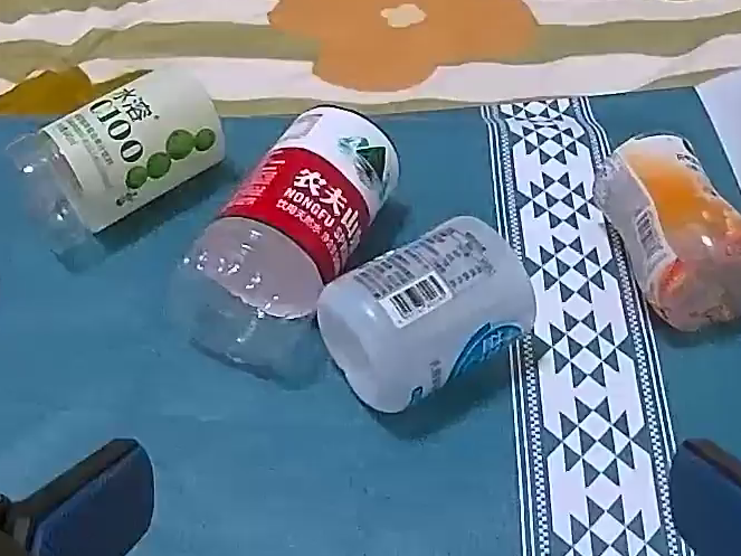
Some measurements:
Prompt: Depth to the orange cup at [682, 231], please.
[1] 61.1 cm
[2] 35.6 cm
[3] 104.7 cm
Response: 2

Prompt: Determine the length of the orange cup at [682, 231].
[1] 9.9 cm
[2] 15.1 cm
[3] 6.5 cm
Response: 1

Prompt: Determine the distance from the orange cup at [682, 231] to the blue cloth at [393, 492].
[1] 154.0 cm
[2] 16.8 cm
[3] 73.6 cm
[4] 35.2 cm
Response: 2

Prompt: How far from the camera would you say the blue cloth at [393, 492] is?
[1] 23.0 cm
[2] 32.9 cm
Response: 2

